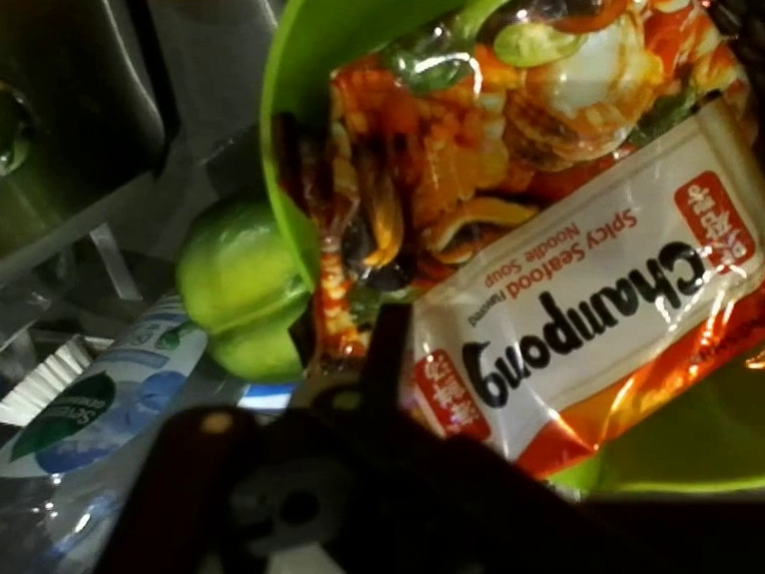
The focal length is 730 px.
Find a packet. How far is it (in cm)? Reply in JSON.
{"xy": [538, 199], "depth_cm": 19.9}
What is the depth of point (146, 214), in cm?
36.8
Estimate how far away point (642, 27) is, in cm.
19.6
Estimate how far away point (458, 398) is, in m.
0.208
